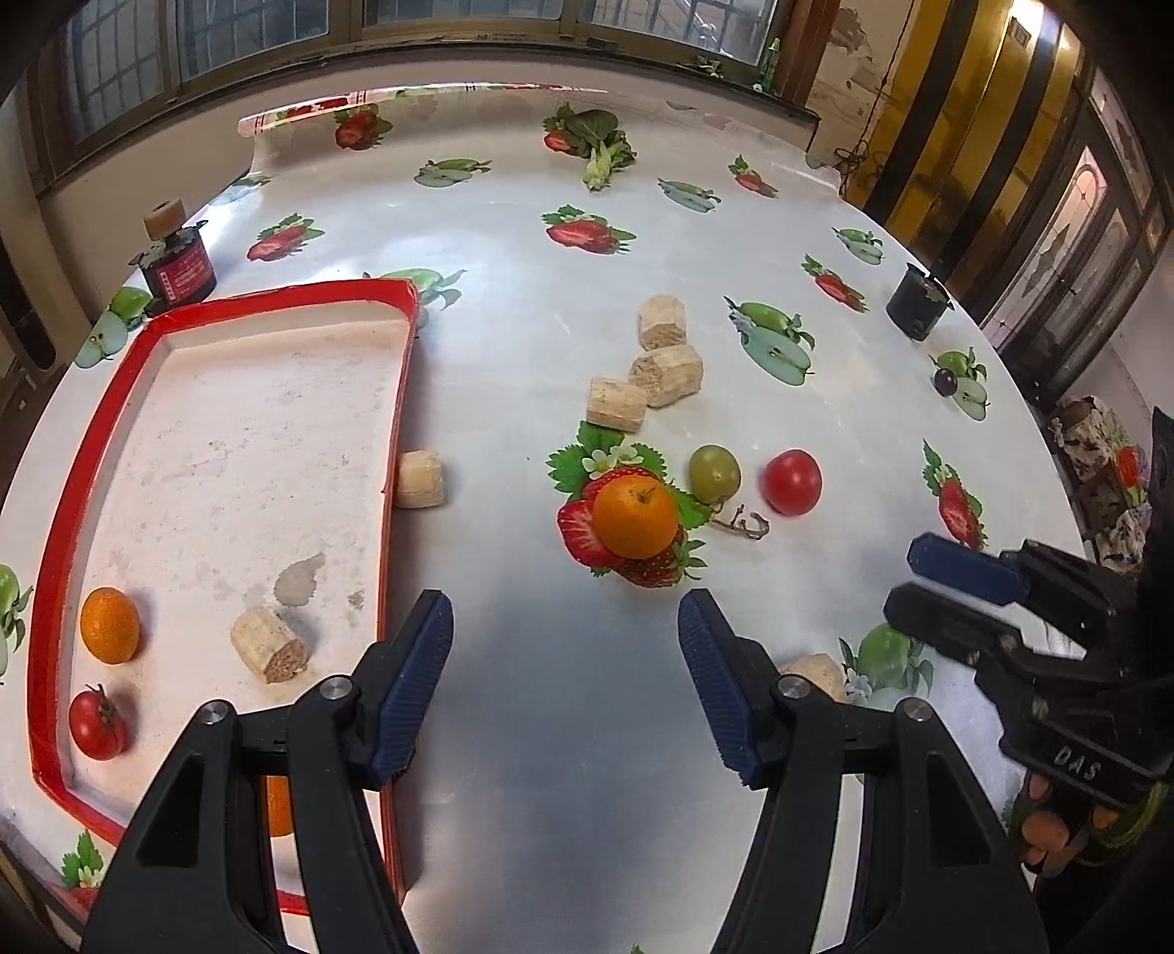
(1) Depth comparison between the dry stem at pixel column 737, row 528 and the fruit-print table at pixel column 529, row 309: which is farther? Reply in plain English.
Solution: In this photo, of the dry stem at pixel column 737, row 528 and the fruit-print table at pixel column 529, row 309, the more distant one is the fruit-print table.
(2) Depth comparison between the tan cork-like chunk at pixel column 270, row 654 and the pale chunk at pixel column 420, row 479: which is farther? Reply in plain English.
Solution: In this photo, of the tan cork-like chunk at pixel column 270, row 654 and the pale chunk at pixel column 420, row 479, the more distant one is the pale chunk.
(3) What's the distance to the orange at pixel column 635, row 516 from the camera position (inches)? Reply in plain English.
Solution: The camera is separated from the orange at pixel column 635, row 516 by 6.9 in.
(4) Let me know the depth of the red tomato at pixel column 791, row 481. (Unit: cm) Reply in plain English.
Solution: The red tomato at pixel column 791, row 481 lies at roughly 20.0 cm from the camera.
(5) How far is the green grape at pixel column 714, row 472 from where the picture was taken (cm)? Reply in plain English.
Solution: The range from the camera to the green grape at pixel column 714, row 472 is 20.0 cm.
